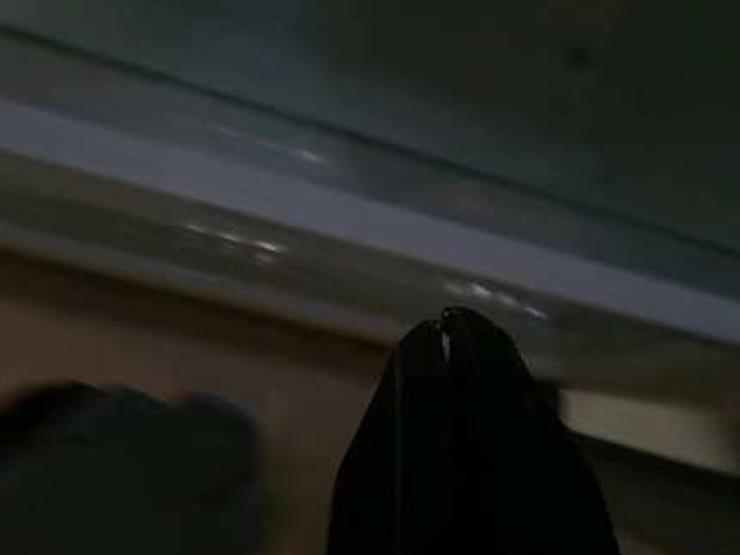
Query: I'd like the distance from the camera to the point at [479, 345].
Result: roughly 9.1 centimeters
Query: Camera distance of the point at [443, 436]?
Result: roughly 8.1 centimeters
Query: How far into the scene is the point at [411, 359], counting from the camera?
Result: roughly 9.0 centimeters
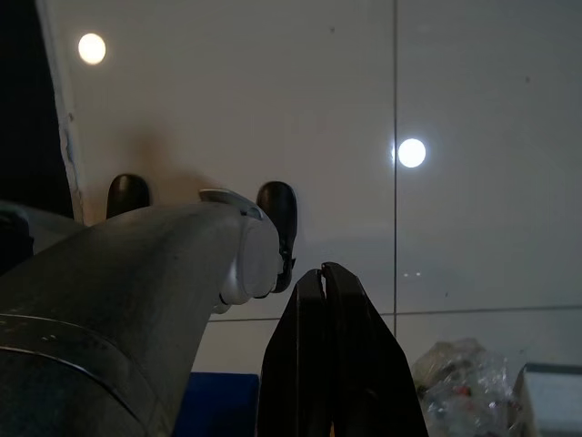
Query: I'd like the distance from the camera to the point at [426, 136].
Result: roughly 61.2 centimeters
Query: Camera distance of the point at [375, 87]?
Result: roughly 60.7 centimeters
Query: How far into the scene is the point at [467, 406], counting from the camera?
Result: roughly 65.7 centimeters
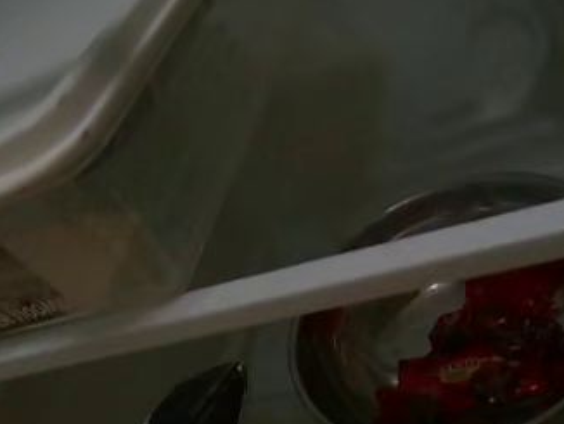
Query: I'd like the distance from the camera to the point at [310, 279].
Result: roughly 15.2 centimeters
Query: Camera distance of the point at [14, 206]?
Result: roughly 15.7 centimeters
Query: How far into the scene is the point at [68, 94], counting from the camera?
Result: roughly 15.9 centimeters
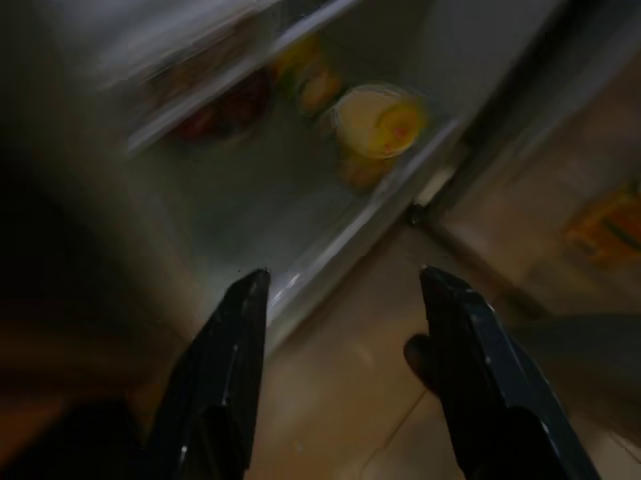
Query: I'd like the distance from the camera to the point at [402, 231].
Result: roughly 86.5 centimeters
Query: Camera distance of the point at [345, 222]?
Result: roughly 49.0 centimeters
Query: How far into the scene is the point at [276, 78], counting from the camera?
Result: roughly 47.9 centimeters
